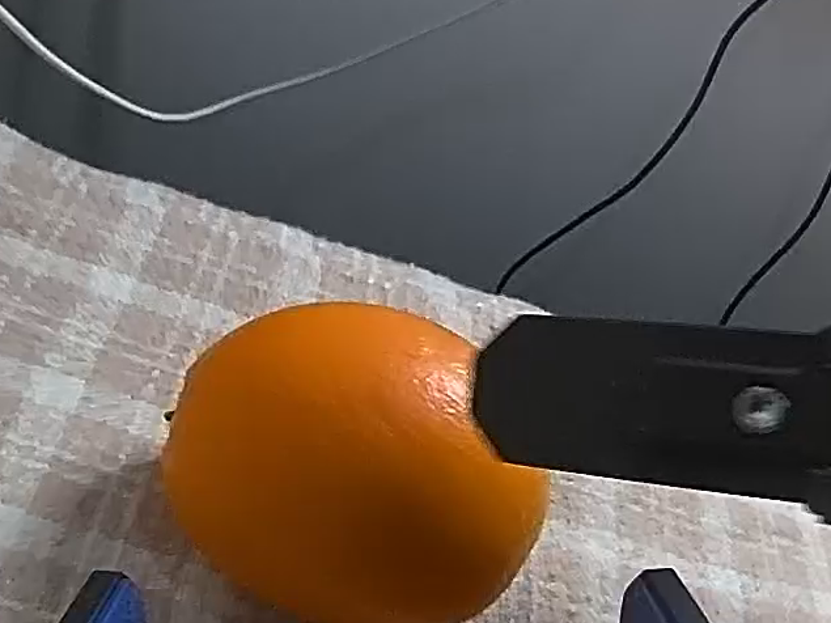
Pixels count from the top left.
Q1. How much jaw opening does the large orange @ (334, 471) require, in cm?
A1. 7.1 centimeters.

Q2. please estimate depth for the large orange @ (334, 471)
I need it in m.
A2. 0.132 meters.

